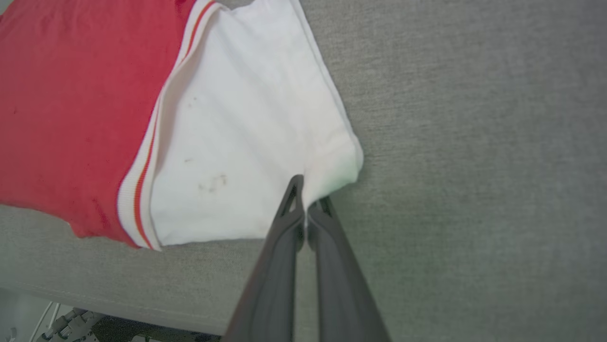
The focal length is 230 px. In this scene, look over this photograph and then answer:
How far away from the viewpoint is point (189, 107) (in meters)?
0.138

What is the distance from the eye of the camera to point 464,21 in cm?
11.3

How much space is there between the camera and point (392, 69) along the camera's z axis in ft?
0.400

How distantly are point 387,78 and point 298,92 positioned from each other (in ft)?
0.157

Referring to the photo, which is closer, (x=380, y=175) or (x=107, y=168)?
(x=380, y=175)

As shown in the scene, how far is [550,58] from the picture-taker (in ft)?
0.341

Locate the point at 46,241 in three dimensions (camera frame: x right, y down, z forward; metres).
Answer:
(-0.206, 0.060, 0.173)

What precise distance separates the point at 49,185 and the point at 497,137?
0.289 m

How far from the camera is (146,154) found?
14.1 cm

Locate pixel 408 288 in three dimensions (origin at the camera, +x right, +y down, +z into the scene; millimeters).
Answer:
(54, 62, 117)

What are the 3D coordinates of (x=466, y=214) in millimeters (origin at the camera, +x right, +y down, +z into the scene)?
(81, 23, 112)

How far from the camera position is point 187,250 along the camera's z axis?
146 millimetres

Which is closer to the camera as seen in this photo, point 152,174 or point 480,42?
point 480,42

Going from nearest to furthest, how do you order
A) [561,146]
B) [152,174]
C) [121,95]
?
[561,146], [152,174], [121,95]

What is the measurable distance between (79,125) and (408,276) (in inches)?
9.41

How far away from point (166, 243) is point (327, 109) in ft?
0.424

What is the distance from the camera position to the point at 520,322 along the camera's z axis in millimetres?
102

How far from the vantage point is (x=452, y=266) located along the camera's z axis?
11.2 centimetres

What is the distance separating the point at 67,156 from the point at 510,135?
0.909 feet

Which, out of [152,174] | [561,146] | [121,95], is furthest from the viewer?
[121,95]

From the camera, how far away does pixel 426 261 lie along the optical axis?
0.115 metres

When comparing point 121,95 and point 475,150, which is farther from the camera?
point 121,95

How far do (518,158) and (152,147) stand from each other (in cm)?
19.6
